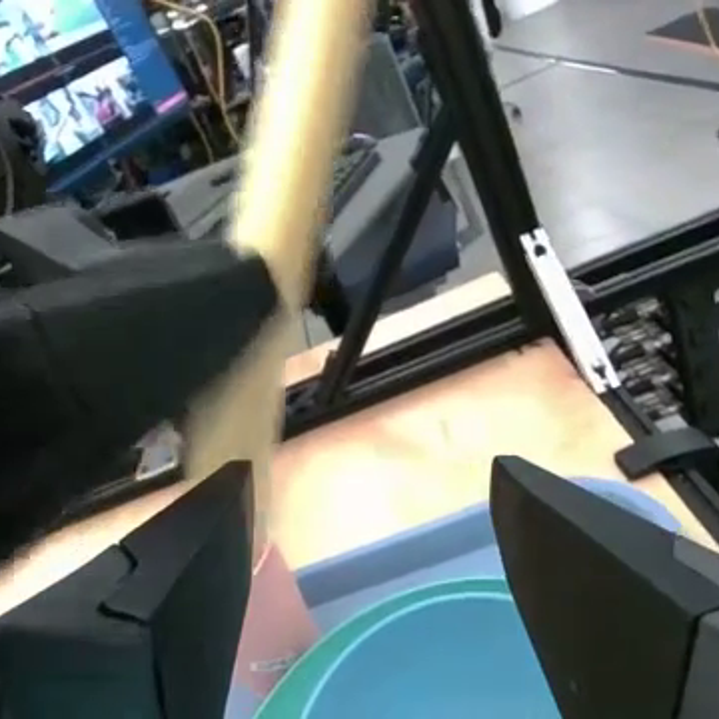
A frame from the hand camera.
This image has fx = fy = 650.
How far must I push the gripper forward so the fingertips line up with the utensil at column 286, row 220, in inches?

0.8 in

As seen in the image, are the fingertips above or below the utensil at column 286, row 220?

below

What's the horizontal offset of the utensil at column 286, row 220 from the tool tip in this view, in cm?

1.4 cm left

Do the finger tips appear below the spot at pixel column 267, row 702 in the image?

no

